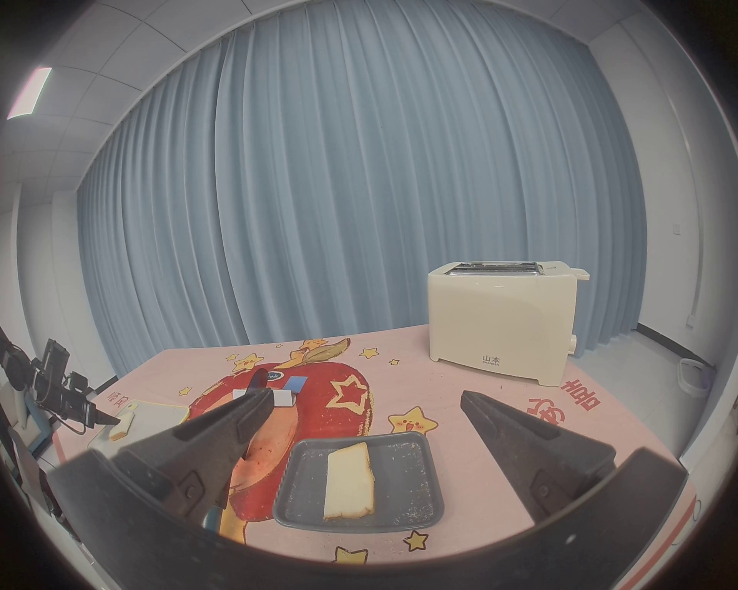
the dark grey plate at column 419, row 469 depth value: 0.162 m
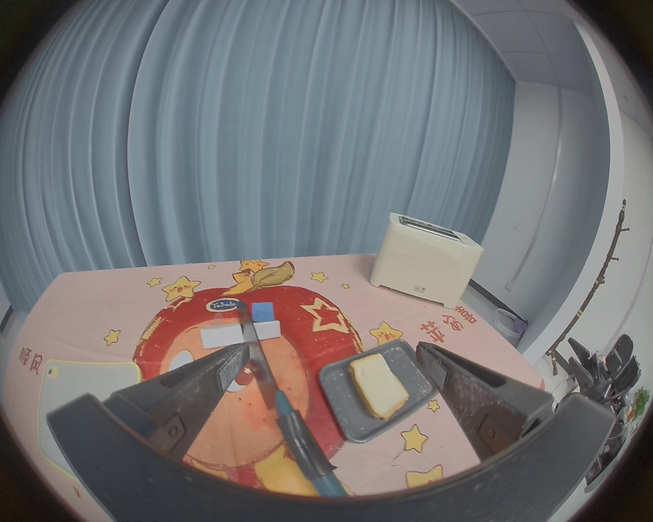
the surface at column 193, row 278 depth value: 0.343 m
